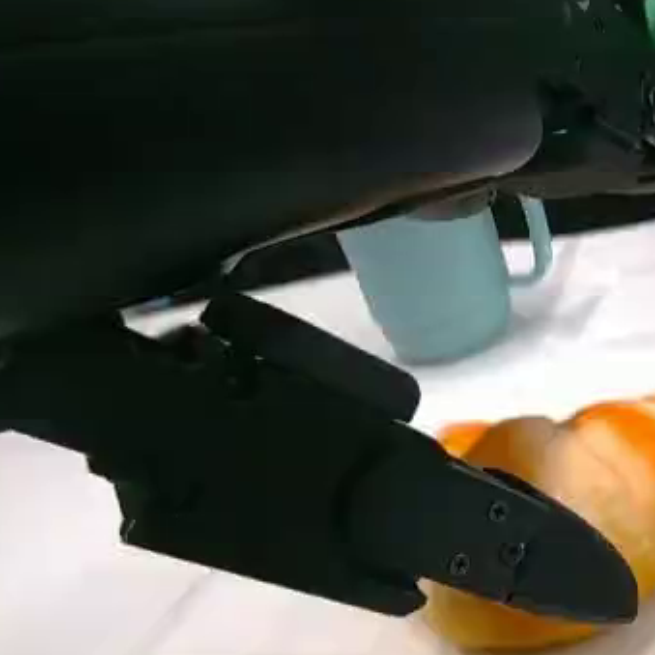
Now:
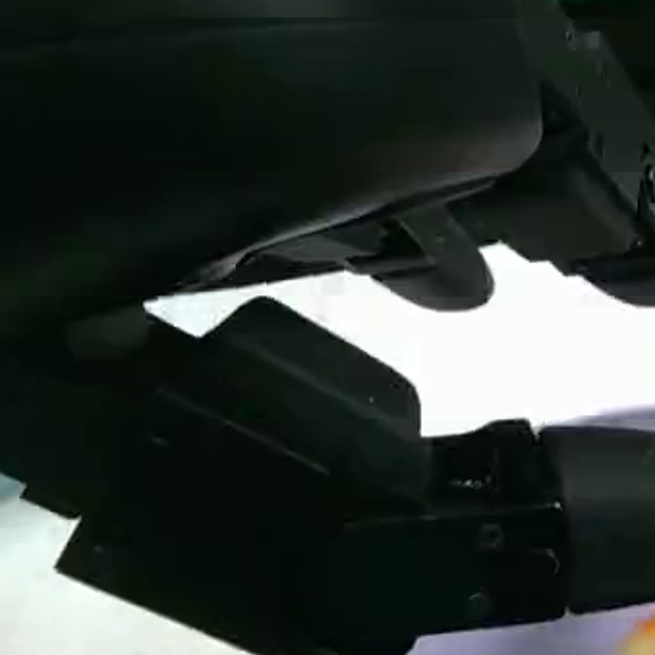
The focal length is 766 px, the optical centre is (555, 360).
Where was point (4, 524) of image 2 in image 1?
[485, 369]
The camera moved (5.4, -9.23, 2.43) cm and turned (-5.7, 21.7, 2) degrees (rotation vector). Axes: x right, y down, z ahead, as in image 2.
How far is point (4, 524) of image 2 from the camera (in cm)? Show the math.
In image 1: (485, 369)
Lens distortion: too large to triangulate
Estimated depth ≈ 29.9 cm
